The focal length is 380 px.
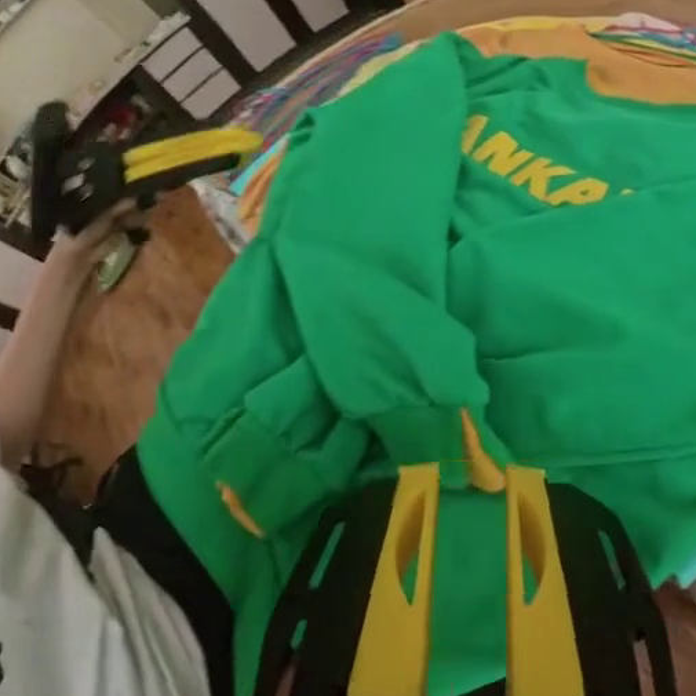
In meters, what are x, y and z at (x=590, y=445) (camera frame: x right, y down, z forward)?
(0.133, 0.049, 0.179)

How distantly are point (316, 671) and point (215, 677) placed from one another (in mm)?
273

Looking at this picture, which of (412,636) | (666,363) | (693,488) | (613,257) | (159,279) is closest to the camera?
(412,636)

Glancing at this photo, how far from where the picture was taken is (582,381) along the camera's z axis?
0.194m

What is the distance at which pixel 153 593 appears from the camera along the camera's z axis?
264 millimetres

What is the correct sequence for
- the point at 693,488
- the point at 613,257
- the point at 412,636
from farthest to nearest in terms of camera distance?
1. the point at 613,257
2. the point at 693,488
3. the point at 412,636

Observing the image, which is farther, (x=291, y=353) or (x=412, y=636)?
(x=291, y=353)

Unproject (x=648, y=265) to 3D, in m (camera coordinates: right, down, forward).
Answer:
(0.189, -0.070, 0.206)

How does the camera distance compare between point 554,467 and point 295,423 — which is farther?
point 295,423

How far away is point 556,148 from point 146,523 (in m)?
0.481

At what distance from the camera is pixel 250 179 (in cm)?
53.6

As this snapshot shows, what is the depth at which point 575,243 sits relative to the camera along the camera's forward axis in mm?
233

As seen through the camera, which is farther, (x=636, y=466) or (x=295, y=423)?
(x=295, y=423)

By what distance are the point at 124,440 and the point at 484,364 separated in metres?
1.776

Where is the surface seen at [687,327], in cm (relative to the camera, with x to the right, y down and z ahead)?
(19.7, -2.8, 17.5)

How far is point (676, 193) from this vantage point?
0.218 metres

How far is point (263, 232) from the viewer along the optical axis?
0.373 metres

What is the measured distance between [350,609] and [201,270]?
1.815 m

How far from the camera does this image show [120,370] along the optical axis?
71.84 inches

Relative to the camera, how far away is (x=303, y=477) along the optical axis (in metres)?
0.263

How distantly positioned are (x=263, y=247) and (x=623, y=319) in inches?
11.82

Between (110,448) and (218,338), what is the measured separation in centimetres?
170.3

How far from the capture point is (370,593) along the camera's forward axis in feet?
0.220
